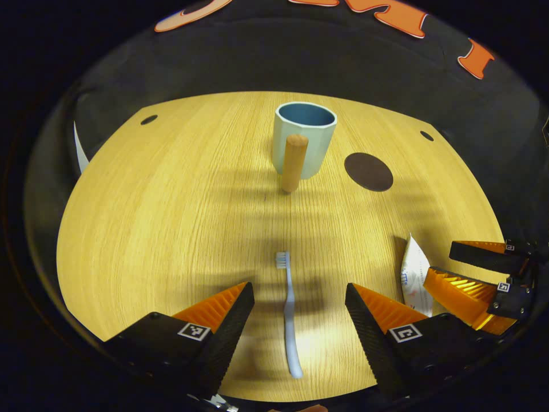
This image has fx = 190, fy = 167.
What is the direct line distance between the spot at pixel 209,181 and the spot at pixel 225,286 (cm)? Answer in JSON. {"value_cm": 16.7}
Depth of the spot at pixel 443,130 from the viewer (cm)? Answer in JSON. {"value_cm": 41.7}
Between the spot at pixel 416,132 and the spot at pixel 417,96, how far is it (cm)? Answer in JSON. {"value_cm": 16.8}
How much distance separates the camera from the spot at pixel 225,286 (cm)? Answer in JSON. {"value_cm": 17.8}
